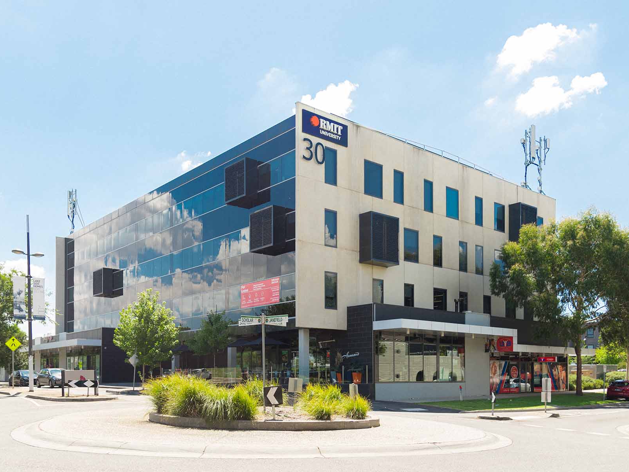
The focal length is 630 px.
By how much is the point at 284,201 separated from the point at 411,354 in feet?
37.6

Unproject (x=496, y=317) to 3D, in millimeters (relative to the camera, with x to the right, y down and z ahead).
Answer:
(12410, 5565, 42769)

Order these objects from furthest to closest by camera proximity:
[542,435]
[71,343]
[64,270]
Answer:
[64,270] > [71,343] > [542,435]

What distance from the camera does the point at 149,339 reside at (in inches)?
1635

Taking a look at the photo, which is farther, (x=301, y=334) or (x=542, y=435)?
(x=301, y=334)

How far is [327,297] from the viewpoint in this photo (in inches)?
1428

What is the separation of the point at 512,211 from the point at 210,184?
22816mm

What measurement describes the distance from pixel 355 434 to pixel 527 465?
5061 mm

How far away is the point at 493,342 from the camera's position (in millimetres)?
41845

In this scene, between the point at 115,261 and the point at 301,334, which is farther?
the point at 115,261

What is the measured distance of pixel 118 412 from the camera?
23.2m

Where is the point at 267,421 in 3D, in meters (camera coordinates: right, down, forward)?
(-1.25, 4.90, 16.74)

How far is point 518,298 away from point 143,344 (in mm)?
24606

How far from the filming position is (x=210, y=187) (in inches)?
1755

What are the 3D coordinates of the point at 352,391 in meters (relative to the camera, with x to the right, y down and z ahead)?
(1.18, 4.85, 19.77)

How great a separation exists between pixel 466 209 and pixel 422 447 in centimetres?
3197

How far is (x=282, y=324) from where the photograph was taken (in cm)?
2120

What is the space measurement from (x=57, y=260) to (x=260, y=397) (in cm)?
5704

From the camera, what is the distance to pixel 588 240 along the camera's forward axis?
38.6 m

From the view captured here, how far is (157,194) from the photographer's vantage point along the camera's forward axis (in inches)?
2055

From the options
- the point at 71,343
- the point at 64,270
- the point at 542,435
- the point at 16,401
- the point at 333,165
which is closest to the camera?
the point at 542,435

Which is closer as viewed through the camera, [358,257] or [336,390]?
[336,390]

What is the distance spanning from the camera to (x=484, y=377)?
1639 inches
